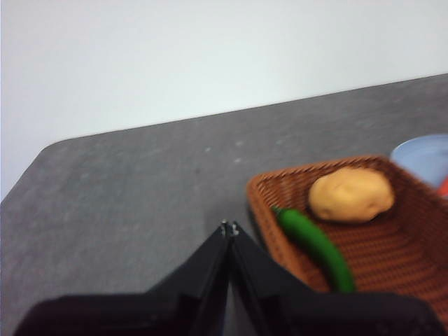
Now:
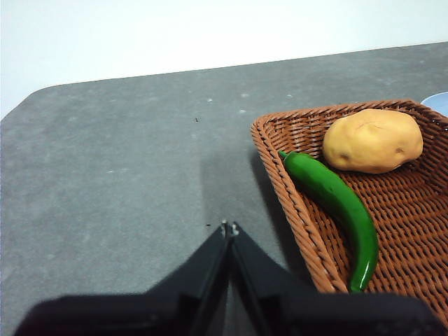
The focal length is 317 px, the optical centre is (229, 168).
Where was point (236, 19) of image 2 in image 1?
[228, 72]
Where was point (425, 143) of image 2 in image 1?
[396, 194]
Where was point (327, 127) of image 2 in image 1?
[312, 182]
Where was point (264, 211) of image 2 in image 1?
hidden
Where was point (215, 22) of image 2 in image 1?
[209, 75]
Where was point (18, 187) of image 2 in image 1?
[44, 249]
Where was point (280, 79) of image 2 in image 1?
[270, 125]
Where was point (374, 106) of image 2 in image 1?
[350, 162]
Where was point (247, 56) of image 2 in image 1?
[239, 102]
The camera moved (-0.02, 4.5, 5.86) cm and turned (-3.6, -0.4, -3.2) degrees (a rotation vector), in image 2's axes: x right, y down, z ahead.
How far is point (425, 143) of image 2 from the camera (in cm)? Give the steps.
Match in image 1: (396, 194)
Lens distortion: small
With the camera's turn undone = (396, 194) rotated by (3.6, 0.4, 3.2) degrees = (397, 183)
Disparity in y = 183 - 143 = 40 px
Pixels from centre = 183 - 168 = 15 px
Depth = (focal length * move down - pixels from centre * move ahead) / disparity = (317 * 4.5 - 15 * 5.86) / 40 = (1426.5 - 87.9) / 40 = 1338.6 / 40 = 33.5 cm
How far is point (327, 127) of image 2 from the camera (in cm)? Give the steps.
Match in image 1: (312, 182)
Lens distortion: small
With the camera's turn undone = (312, 182) rotated by (3.6, 0.4, 3.2) degrees = (314, 167)
Disparity in y = 167 - 127 = 40 px
Pixels from centre = 167 - 168 = -1 px
Depth = (focal length * move down - pixels from centre * move ahead) / disparity = (317 * 4.5 - (-1) * 5.86) / 40 = (1426.5 - (-5.86)) / 40 = 1432.36 / 40 = 35.8 cm
